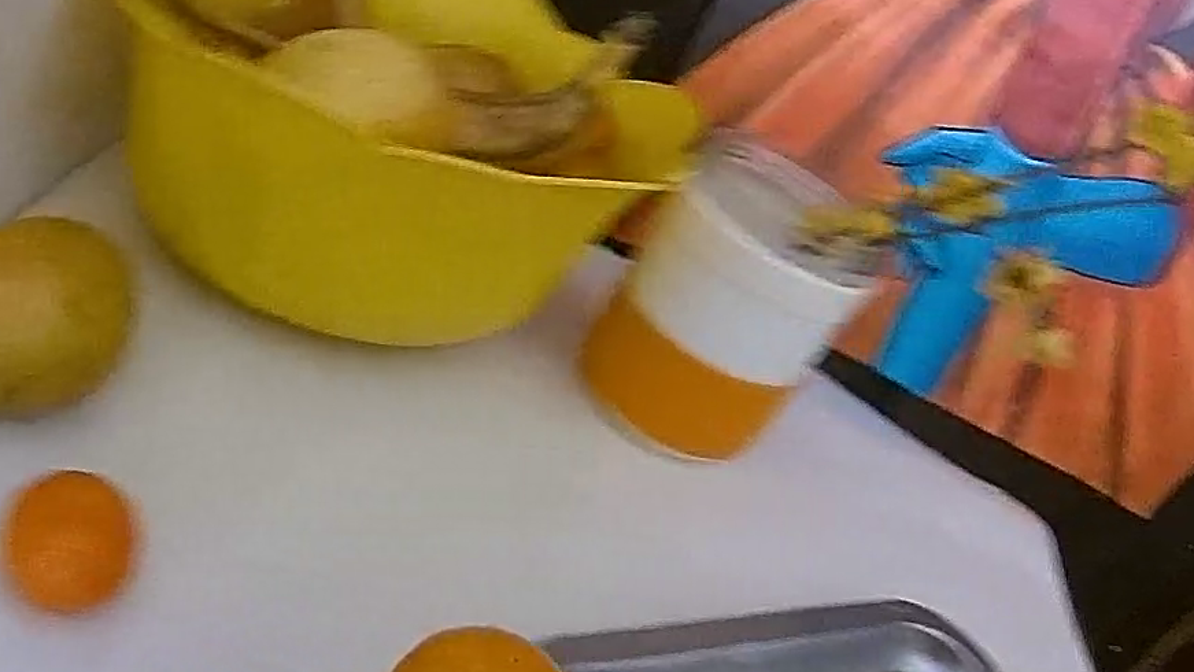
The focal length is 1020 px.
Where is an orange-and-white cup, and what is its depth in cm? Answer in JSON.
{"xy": [727, 316], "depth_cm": 33.1}
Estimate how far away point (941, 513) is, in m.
0.433
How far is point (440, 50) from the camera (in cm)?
35.1
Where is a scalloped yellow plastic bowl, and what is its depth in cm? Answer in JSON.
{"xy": [324, 229], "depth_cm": 28.3}
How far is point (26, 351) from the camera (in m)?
0.234
